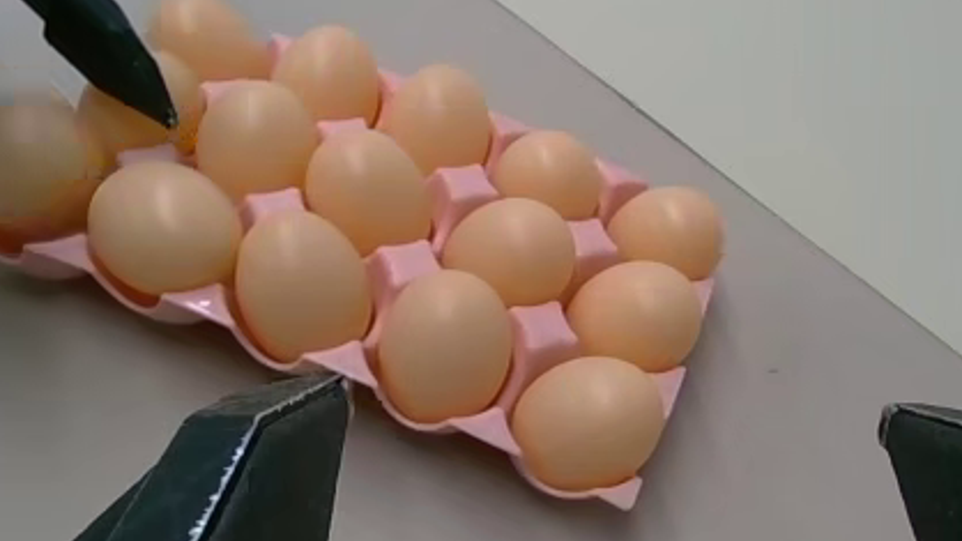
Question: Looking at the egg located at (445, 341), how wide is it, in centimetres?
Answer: ~3.8 cm.

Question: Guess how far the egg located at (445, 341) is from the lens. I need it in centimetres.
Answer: ~25.7 cm.

